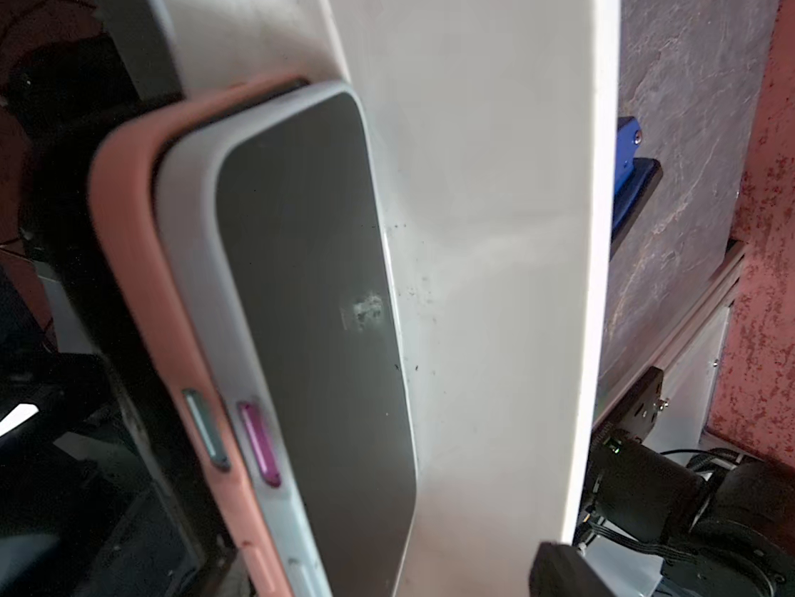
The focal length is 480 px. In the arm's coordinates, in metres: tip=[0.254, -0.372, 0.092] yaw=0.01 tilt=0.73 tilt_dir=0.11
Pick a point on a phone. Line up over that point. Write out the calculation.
Phone: at (267, 204)
Spot straight below the gripper: (325, 497)
Offset right in the image: about -0.002 m
Offset up in the image: about 0.063 m
Image right, in the arm's axes = (cos(yaw), sin(yaw)) = (cos(0.01), sin(0.01)) = (1.000, 0.010)
Image up, in the arm's axes = (-sin(yaw), cos(yaw)) = (-0.010, 1.000)
Move = offset right * image right + offset up * image up = -0.002 * (1.000, 0.010) + 0.063 * (-0.010, 1.000) = (-0.003, 0.063) m
Target = tip + move = (0.254, -0.372) + (-0.003, 0.063) = (0.251, -0.309) m
Length of the move = sqrt((-0.003)^2 + 0.063^2) = 0.063 m
Lined up before the move (within 0.02 m)? 0.063 >= 0.02, so no
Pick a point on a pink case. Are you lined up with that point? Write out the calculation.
Pink case: at (129, 153)
Spot straight below the gripper: (325, 497)
Offset right in the image: about -0.024 m
Offset up in the image: about 0.073 m
Image right, in the arm's axes = (cos(yaw), sin(yaw)) = (cos(0.01), sin(0.01)) = (1.000, 0.010)
Image up, in the arm's axes = (-sin(yaw), cos(yaw)) = (-0.010, 1.000)
Move = offset right * image right + offset up * image up = -0.024 * (1.000, 0.010) + 0.073 * (-0.010, 1.000) = (-0.025, 0.073) m
Target = tip + move = (0.254, -0.372) + (-0.025, 0.073) = (0.229, -0.299) m
Length of the move = sqrt((-0.025)^2 + 0.073^2) = 0.077 m
Lined up (within 0.02 m)? 0.077 >= 0.02, so no
